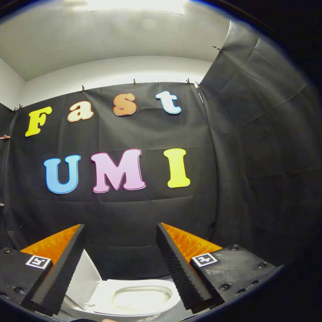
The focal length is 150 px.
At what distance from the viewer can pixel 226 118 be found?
1100 mm

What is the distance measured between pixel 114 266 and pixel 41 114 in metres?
1.799

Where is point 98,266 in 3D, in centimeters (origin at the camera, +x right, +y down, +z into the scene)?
(-39.7, 93.0, 76.0)

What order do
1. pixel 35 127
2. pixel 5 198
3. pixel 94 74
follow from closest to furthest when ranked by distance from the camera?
pixel 5 198, pixel 35 127, pixel 94 74

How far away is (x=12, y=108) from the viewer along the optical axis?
3.732ft

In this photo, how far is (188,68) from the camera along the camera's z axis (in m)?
1.764

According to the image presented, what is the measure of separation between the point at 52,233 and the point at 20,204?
416 mm

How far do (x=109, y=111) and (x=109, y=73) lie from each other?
1.000 meters

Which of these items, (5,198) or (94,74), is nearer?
(5,198)

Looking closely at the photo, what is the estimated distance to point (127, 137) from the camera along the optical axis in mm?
1103

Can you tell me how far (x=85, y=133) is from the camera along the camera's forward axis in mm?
1063

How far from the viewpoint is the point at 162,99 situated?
4.367 ft

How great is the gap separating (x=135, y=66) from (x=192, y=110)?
48.14 inches

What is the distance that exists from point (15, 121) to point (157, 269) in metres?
2.289

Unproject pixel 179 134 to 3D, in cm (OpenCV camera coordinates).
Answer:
(15.9, -24.2, 118.4)

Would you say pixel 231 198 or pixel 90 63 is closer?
pixel 231 198

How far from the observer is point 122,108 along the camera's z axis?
4.018 feet

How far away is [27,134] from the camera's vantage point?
0.970 metres

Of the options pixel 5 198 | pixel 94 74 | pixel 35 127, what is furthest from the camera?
pixel 94 74

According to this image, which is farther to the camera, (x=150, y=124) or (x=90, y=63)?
(x=90, y=63)

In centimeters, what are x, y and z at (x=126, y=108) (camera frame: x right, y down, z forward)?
(-28.4, -54.5, 122.8)

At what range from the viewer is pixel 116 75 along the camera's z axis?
157.3 cm

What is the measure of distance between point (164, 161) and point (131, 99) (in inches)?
30.37
